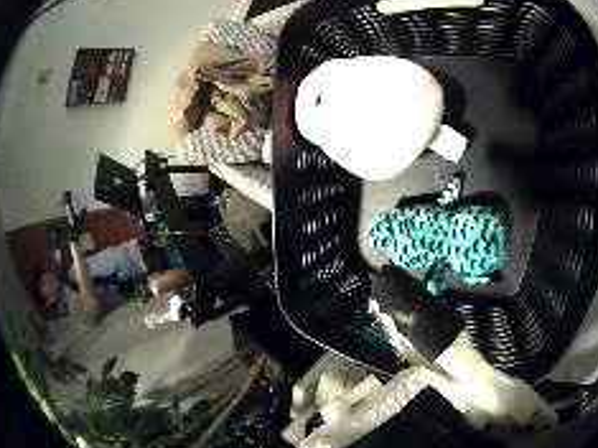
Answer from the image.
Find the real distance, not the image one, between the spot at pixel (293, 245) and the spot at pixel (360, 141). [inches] 5.2 inches
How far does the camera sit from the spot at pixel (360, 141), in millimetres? 126 millimetres
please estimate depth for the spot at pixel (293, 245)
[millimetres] 217 millimetres
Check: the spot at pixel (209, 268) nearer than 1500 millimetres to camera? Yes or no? yes
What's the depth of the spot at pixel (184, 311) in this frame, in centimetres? 67.2 centimetres
